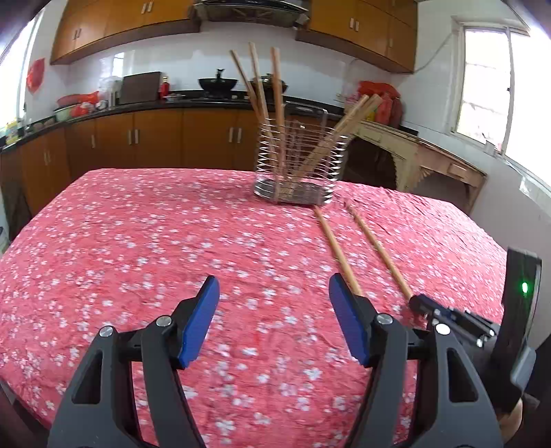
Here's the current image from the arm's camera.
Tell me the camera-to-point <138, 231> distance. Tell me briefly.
9.4 in.
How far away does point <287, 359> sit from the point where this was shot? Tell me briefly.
The camera is 5.6 in from point <287, 359>.
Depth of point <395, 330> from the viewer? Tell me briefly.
The camera is 2.5 in from point <395, 330>.
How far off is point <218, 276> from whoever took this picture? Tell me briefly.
Around 8.1 in.
